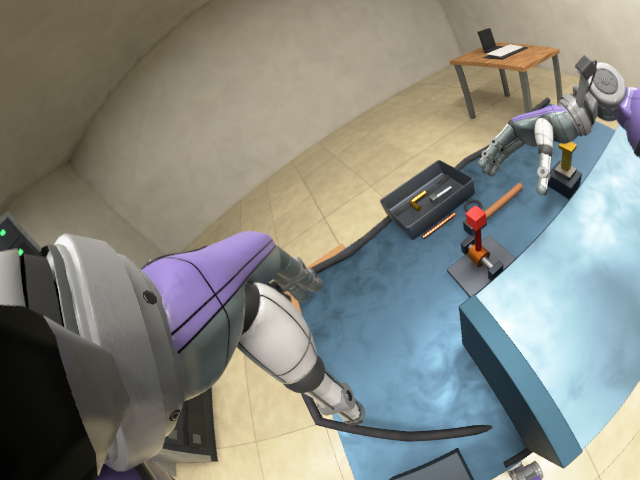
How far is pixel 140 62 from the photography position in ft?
7.884

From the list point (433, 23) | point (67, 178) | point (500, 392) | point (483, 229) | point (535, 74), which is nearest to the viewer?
point (500, 392)

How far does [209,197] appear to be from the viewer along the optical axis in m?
4.204

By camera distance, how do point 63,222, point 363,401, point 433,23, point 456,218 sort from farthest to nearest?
1. point 433,23
2. point 63,222
3. point 456,218
4. point 363,401

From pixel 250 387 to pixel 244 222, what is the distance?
2.529 meters

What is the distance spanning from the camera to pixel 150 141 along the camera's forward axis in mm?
3254

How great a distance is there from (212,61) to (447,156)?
3.709 m

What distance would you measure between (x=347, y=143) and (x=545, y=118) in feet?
11.512

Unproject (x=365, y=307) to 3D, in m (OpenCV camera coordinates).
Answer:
(0.118, 0.176, 0.603)

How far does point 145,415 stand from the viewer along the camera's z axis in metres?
0.029

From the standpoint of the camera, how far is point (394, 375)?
0.448 m

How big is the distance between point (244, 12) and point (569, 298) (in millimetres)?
4625

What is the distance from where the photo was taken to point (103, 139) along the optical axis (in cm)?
285.6

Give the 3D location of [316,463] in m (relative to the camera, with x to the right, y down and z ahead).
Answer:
(-0.021, 1.342, 1.006)

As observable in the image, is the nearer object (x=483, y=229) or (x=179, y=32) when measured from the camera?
(x=483, y=229)

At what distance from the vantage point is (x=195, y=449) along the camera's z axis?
3.826ft

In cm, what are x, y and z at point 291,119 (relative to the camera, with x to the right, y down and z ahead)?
(-49.6, -209.6, 381.7)

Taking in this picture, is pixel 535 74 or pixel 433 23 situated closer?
pixel 535 74

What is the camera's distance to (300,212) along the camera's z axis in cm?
286.4

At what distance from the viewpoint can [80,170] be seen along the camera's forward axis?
2.925 meters

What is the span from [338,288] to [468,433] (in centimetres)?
51.3

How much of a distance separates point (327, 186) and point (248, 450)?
283.8 centimetres

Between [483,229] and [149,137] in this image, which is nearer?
[483,229]
